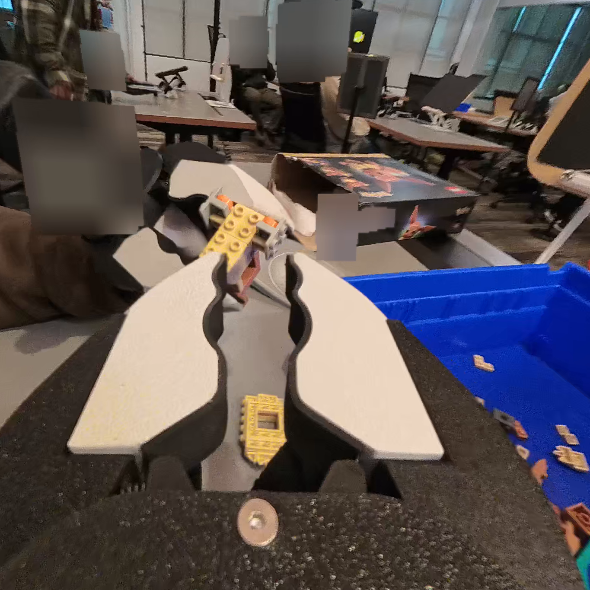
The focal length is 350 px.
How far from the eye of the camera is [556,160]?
0.49 meters

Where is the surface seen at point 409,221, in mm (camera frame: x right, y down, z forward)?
(182, -124, 592)

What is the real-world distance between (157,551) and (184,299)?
6.2cm

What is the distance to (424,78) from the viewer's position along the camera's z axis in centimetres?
418.0

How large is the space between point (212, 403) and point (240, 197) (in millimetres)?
120

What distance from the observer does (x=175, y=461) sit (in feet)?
0.20

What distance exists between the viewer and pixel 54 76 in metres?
1.35

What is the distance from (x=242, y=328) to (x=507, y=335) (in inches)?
11.20

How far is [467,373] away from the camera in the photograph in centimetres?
36.9

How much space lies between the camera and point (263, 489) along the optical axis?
0.780 ft

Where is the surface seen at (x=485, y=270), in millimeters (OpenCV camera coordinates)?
(169, -24, 336)

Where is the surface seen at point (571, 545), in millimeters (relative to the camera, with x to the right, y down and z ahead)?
(168, 154, 245)

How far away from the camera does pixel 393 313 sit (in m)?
0.32

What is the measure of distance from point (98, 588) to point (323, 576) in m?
0.03

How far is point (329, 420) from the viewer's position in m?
0.07

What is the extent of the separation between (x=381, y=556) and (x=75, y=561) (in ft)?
0.13

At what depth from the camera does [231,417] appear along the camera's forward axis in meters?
0.28

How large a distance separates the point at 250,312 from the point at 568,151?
45.2 centimetres
